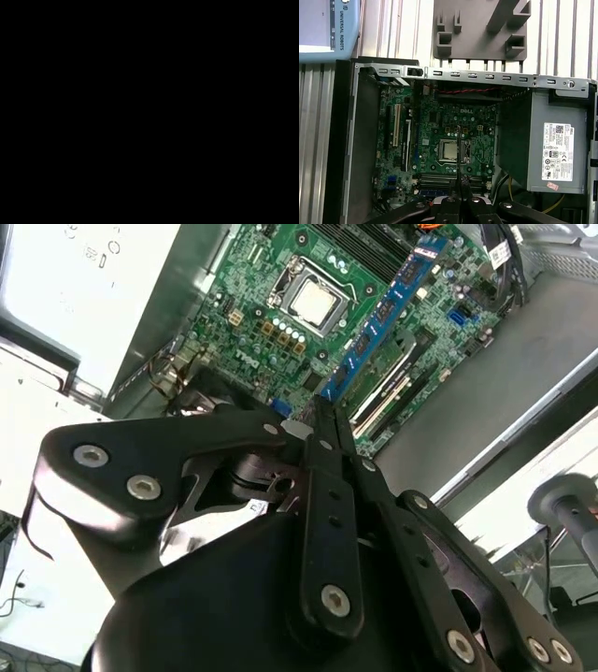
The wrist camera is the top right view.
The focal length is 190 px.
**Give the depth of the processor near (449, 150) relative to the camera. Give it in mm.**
~381 millimeters

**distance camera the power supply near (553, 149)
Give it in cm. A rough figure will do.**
~25 centimeters

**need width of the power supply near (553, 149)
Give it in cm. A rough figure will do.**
~15 centimeters

